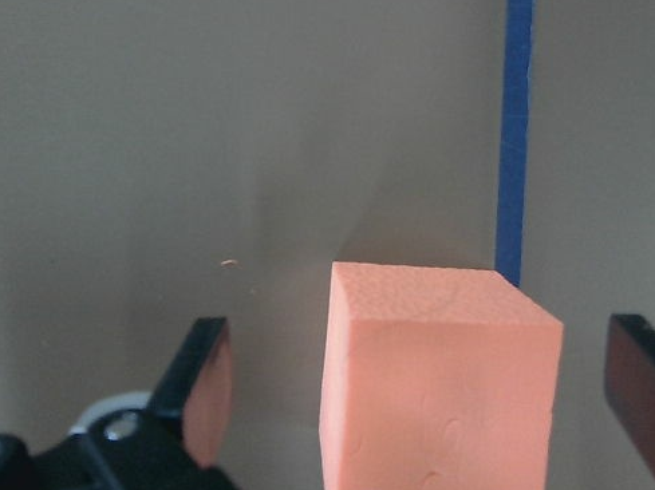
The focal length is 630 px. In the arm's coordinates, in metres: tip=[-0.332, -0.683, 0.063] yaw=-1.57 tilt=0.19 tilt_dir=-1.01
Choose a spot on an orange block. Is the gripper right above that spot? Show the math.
Orange block: at (442, 358)
Where the gripper would land: (416, 334)
Gap right in the picture ~ 0.007 m
Gap up in the picture ~ -0.007 m
Picture right, in the arm's axes = (cos(yaw), sin(yaw)) = (cos(-1.57), sin(-1.57)) = (0.001, -1.000)
Picture up, in the arm's axes = (-sin(yaw), cos(yaw)) = (1.000, 0.001)
Move = gap right * picture right + gap up * picture up = 0.007 * (0.001, -1.000) + (-0.007) * (1.000, 0.001) = (-0.007, -0.007) m
Target = tip + move = (-0.332, -0.683) + (-0.007, -0.007) = (-0.339, -0.690) m
Distance to move = sqrt((-0.007)**2 + (-0.007)**2) = 0.010 m
Lined up (within 0.02 m)? 0.010 < 0.02, so yes
